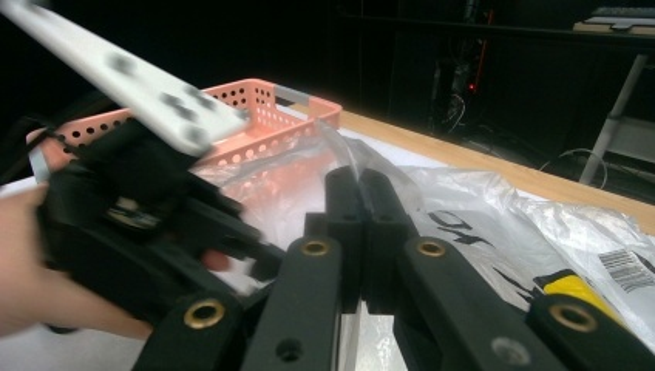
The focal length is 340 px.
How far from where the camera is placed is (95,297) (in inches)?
5.50

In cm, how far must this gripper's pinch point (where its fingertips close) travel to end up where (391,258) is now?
3.4

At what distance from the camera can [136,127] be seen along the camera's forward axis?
0.421 ft

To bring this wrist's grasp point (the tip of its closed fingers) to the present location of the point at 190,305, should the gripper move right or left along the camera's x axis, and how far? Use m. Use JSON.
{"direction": "left", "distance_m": 0.033}

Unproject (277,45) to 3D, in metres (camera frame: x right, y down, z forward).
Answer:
(-0.197, -0.554, 1.330)

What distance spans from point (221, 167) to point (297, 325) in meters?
0.279

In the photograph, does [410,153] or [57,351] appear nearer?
[57,351]

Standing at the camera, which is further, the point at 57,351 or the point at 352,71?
the point at 352,71

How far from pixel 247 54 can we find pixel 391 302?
1.304m

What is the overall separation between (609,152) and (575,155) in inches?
4.78

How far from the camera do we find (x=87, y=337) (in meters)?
0.244

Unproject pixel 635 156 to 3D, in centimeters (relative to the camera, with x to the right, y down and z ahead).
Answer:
(122.6, -11.2, 132.4)

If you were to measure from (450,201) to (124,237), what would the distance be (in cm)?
28.8

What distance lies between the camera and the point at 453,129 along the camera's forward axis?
1913 millimetres

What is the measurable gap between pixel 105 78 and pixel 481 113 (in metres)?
2.076

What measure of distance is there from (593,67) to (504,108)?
0.464 meters

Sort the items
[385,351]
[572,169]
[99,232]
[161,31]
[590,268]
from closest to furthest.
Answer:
[99,232], [385,351], [590,268], [161,31], [572,169]

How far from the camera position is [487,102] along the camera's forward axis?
6.121 feet

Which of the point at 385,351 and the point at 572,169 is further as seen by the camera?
the point at 572,169

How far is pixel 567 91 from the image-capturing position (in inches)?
57.08

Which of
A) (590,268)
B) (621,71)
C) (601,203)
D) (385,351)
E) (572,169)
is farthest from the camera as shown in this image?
(572,169)

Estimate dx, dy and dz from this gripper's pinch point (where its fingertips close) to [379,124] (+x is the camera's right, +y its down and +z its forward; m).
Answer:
(0.085, -0.115, 0.489)

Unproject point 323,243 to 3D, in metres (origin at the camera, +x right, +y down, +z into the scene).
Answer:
(-0.001, 0.013, 0.076)

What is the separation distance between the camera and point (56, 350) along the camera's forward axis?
23.7cm

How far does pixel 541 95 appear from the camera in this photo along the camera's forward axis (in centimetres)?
156.7

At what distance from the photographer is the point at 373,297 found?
8.3 centimetres

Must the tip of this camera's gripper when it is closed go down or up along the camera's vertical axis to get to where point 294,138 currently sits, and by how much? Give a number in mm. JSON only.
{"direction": "up", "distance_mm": 57}
